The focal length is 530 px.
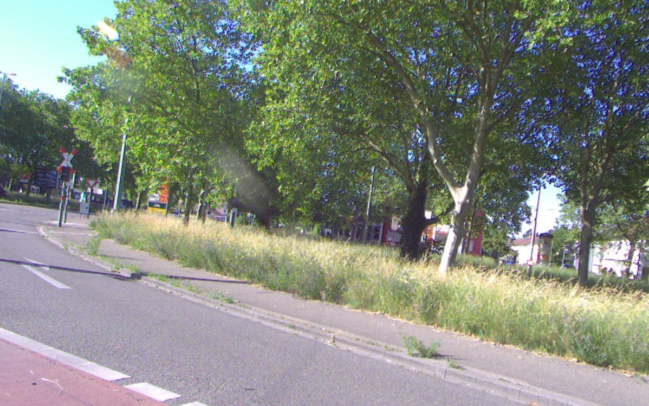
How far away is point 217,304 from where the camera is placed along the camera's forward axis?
10.4 m

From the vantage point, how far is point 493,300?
966cm

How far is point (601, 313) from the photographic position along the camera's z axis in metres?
8.28

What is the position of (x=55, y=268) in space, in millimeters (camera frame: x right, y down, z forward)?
(-6426, 1532, 13195)

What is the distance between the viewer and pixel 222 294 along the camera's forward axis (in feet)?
34.1

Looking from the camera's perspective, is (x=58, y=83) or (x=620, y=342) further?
(x=58, y=83)

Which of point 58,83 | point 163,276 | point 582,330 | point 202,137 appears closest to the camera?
point 582,330

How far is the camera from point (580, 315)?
8379 mm

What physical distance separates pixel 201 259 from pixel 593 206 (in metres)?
21.9

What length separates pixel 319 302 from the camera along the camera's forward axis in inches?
450

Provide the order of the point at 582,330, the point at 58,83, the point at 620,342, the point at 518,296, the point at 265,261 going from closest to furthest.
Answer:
1. the point at 620,342
2. the point at 582,330
3. the point at 518,296
4. the point at 265,261
5. the point at 58,83

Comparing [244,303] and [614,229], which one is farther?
[614,229]

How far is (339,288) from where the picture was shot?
12.0 metres

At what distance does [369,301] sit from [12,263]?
27.9 ft

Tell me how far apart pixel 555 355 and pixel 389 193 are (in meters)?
50.2

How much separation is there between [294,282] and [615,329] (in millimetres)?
6984

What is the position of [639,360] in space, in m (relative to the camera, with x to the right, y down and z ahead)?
(4.61, 2.21, 7.40)

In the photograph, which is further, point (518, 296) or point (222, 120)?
point (222, 120)

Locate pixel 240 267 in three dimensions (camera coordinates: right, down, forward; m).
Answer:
(-2.21, 1.65, 14.25)

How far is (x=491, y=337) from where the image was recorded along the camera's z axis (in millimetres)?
8799

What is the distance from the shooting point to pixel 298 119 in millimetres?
17303

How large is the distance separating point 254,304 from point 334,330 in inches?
91.9

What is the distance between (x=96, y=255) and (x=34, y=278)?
5284mm
